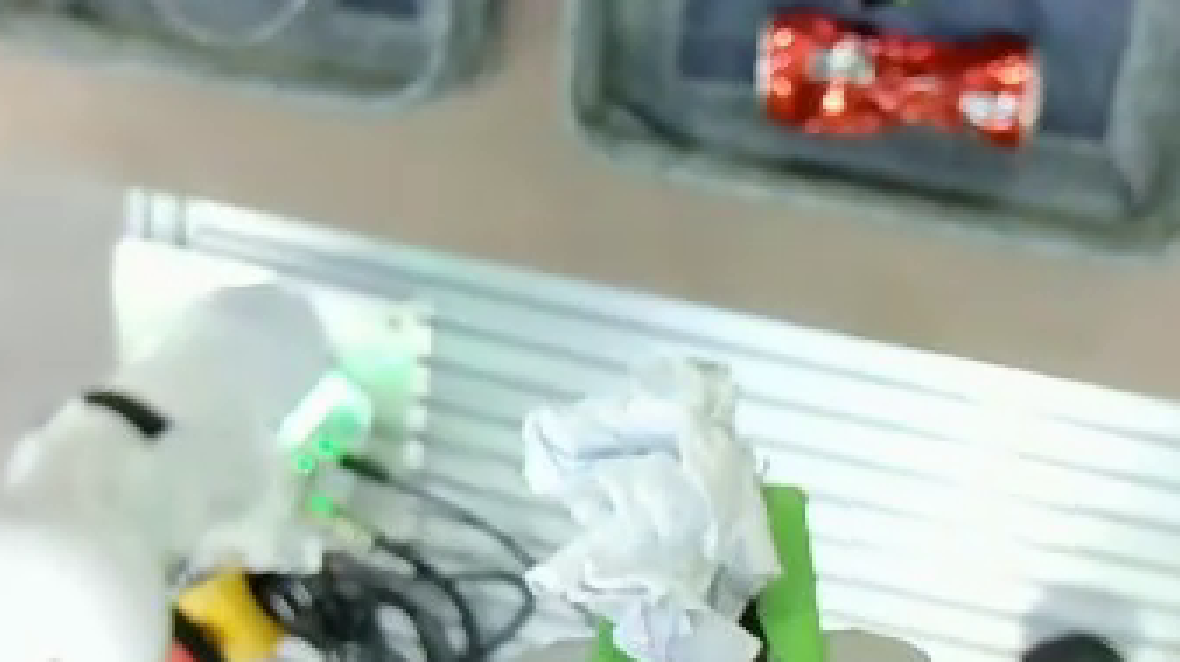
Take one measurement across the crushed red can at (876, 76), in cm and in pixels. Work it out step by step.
Real size ≈ 12.5 cm
Endpoints: (757, 66), (1043, 92)
Apparent size = √((1043 − 757)² + (92 − 66)²) = 287 px
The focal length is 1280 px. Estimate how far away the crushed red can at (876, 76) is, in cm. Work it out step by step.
Distance = focal length × real size ÷ apparent size = 1280 × 12.5 ÷ 287 = 55.7 cm
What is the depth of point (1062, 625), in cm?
82.1
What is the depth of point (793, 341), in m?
0.803
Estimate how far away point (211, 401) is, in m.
0.753
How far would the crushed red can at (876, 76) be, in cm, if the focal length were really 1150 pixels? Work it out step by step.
Distance = focal length × real size ÷ apparent size = 1150 × 12.5 ÷ 287 = 50.1 cm
